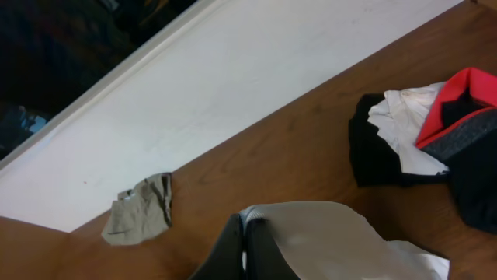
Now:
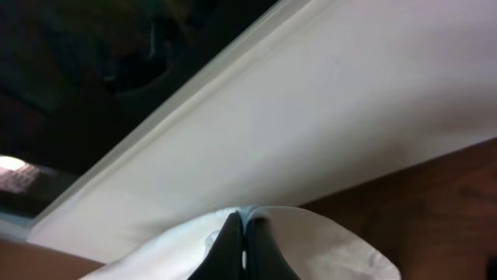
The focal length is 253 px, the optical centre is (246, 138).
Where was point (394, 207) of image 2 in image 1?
[305, 111]
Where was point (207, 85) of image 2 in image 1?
[186, 22]
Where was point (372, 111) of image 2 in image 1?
[288, 44]
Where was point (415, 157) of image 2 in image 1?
[314, 81]
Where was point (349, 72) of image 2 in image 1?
[275, 16]
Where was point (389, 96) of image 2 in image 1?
[297, 33]
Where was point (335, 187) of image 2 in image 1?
[269, 108]
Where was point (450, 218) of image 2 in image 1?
[333, 108]
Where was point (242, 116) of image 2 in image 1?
[209, 46]
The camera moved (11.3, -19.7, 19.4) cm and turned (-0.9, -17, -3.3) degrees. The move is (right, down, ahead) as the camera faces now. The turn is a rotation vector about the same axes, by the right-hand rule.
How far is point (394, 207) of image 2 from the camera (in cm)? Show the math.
Same point in image 1: (305, 111)
Lens distortion: small
Corrected for the turn = (305, 111) rotated by (0.9, 17, 3.3) degrees = (395, 110)
Shift in y = 110 - 207 = -97 px
Pixels from centre = 110 - 138 = -28 px
Depth = (focal length * move down - pixels from centre * move ahead) / shift = (253 * (-19.7) - (-28) * 19.4) / (-97) = (-4984.1 - (-543.2)) / (-97) = -4440.9 / (-97) = 45.8 cm
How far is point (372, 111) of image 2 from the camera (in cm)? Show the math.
Same point in image 1: (288, 44)
Lens distortion: small
Corrected for the turn = (288, 44) rotated by (0.9, 17, 3.3) degrees = (379, 34)
Shift in y = 34 - 111 = -77 px
Pixels from centre = 34 - 138 = -104 px
Depth = (focal length * move down - pixels from centre * move ahead) / shift = (253 * (-19.7) - (-104) * 19.4) / (-77) = (-4984.1 - (-2017.6)) / (-77) = -2966.5 / (-77) = 38.5 cm
